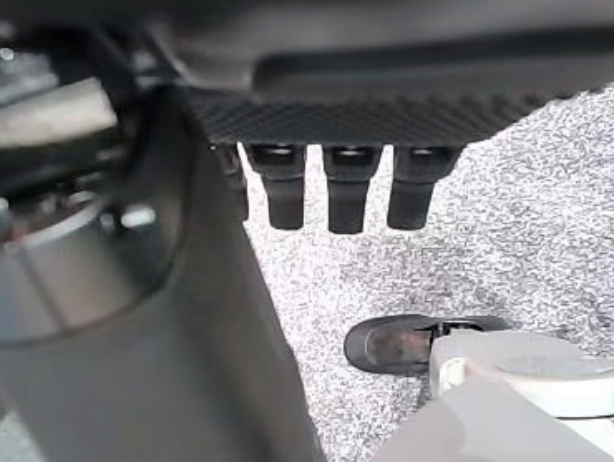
- the spot at (x=82, y=444) range from camera: 0.073 metres
- the spot at (x=314, y=83) depth value: 0.065 metres
- the spot at (x=359, y=386) depth: 0.617 metres
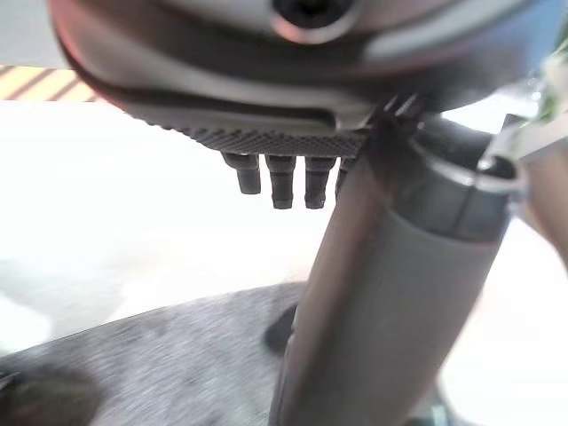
- the spot at (x=420, y=326) range from camera: 0.068 metres
- the spot at (x=365, y=273) depth value: 0.068 metres
- the spot at (x=314, y=388) depth: 0.088 metres
